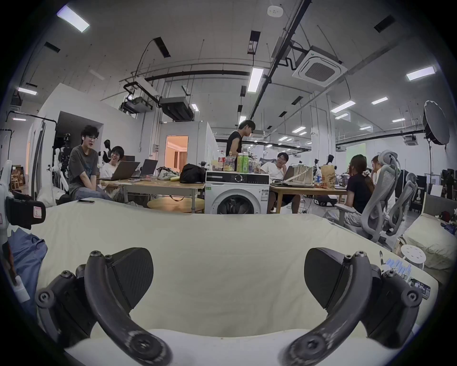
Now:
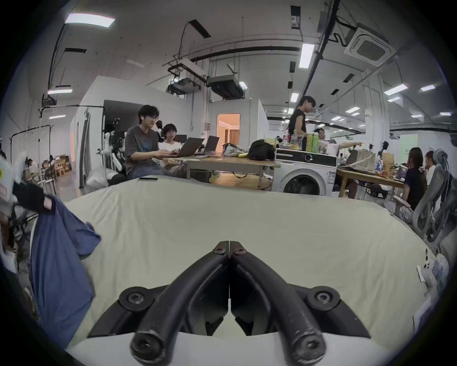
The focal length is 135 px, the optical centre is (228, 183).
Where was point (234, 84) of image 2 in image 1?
[184, 107]
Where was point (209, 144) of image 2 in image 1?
[145, 167]
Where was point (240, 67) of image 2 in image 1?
[193, 89]
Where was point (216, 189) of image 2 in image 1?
[145, 212]
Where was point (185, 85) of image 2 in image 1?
[137, 104]
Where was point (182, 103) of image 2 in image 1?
[133, 123]
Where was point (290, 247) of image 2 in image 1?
[188, 267]
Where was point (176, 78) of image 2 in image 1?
[130, 96]
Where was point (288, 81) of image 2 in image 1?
[238, 105]
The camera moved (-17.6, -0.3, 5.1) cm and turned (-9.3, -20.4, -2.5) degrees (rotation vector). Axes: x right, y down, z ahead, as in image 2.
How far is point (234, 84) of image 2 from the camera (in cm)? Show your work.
Same point in image 1: (184, 107)
Lens distortion: too large to triangulate
Depth by eye ~ 430.2 cm
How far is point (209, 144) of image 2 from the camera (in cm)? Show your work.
Same point in image 1: (145, 167)
Lens distortion: too large to triangulate
Depth by eye ~ 143.8 cm
